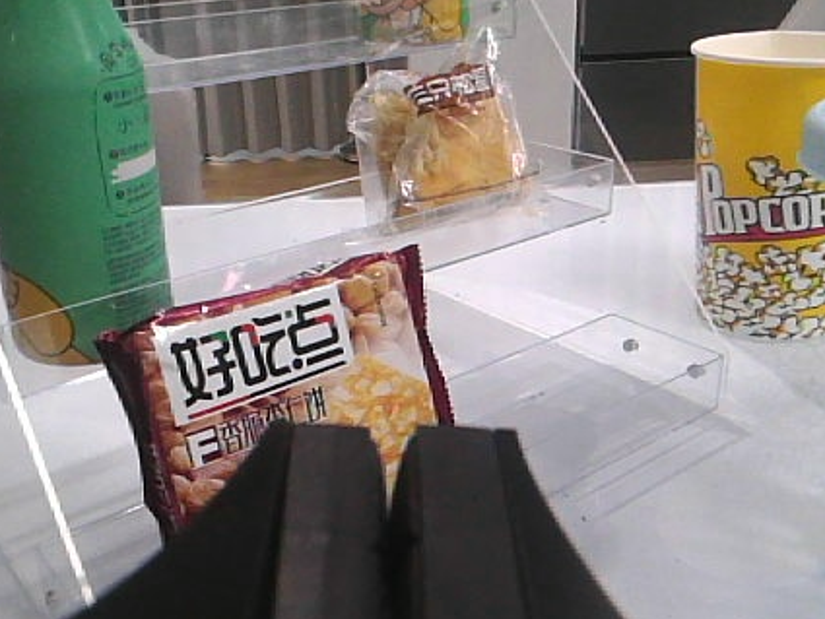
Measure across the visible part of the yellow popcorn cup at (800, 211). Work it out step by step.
True size ≈ 19.6 cm
Edge pixels: (800, 32), (800, 336)
Size in pixels = 336 − 32 = 304 px
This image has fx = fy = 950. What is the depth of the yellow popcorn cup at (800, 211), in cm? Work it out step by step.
Distance from the camera = focal length × true size / size in pixels = 950 × 19.6 / 304 = 61.2 cm
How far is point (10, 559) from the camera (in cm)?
43.1
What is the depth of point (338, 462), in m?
0.11
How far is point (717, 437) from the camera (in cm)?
50.3
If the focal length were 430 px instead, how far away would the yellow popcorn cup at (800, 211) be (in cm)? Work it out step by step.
Distance from the camera = focal length × true size / size in pixels = 430 × 19.6 / 304 = 27.7 cm
